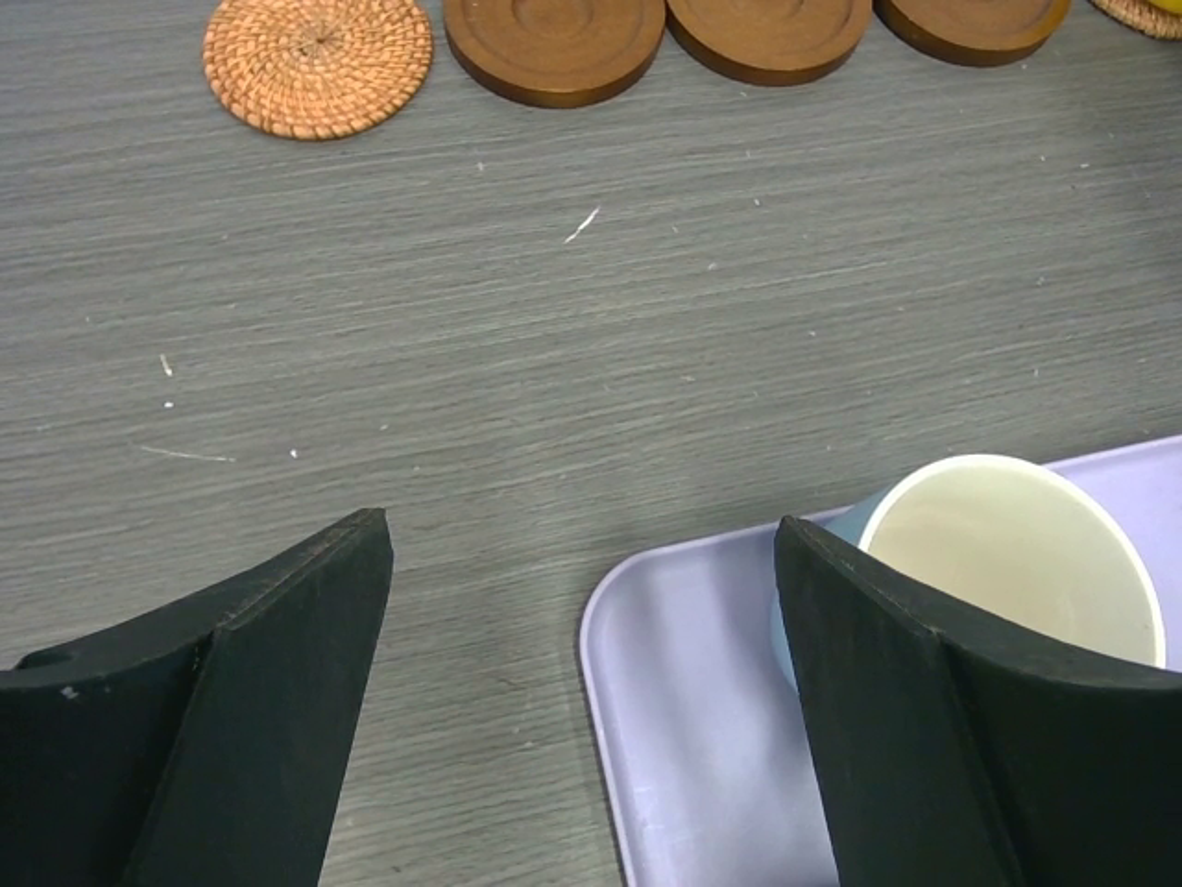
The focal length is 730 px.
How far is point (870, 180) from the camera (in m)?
0.35
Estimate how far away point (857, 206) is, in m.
0.34
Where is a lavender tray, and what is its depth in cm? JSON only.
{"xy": [695, 712], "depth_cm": 26.4}
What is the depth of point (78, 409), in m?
0.28
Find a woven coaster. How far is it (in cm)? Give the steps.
Pixel: (305, 69)
Edge pixels: (205, 70), (425, 70)
Span in the image = 425 - 205 = 220 px
True span ~ 10.2 cm
Distance from the camera = focal length * true span / span in the image = 730 * 10.2 / 220 = 33.8 cm
